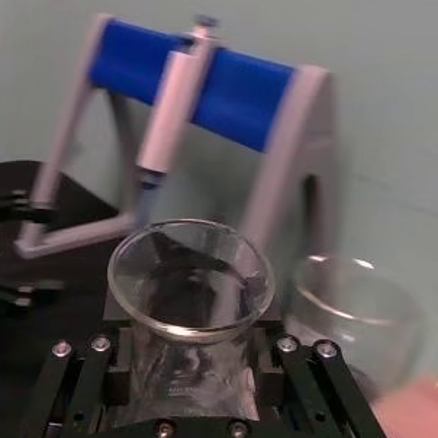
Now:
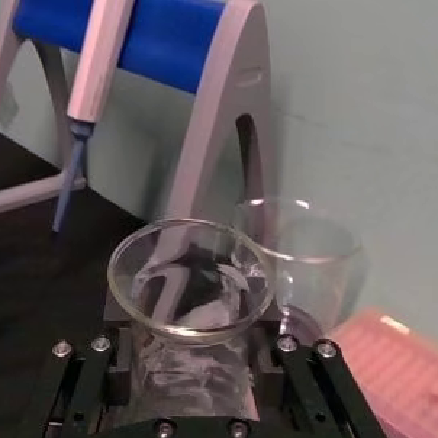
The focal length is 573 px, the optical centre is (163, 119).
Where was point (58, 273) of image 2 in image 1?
hidden
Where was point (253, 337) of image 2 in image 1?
on the gripper
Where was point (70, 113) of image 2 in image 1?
[139, 162]
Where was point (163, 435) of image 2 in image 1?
on the gripper
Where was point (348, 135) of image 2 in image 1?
[411, 199]
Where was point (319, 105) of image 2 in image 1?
[382, 168]
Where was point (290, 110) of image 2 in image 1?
[353, 171]
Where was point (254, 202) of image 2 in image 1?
[314, 258]
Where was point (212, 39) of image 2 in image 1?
[283, 103]
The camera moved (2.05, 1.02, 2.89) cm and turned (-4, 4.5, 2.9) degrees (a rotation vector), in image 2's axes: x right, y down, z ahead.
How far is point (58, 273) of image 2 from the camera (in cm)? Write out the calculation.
In image 1: hidden, so can't triangulate
Estimated depth ≈ 53.6 cm
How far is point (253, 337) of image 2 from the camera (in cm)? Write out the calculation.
In image 1: it moves with the camera, so can't triangulate
Estimated depth ≈ 14.3 cm
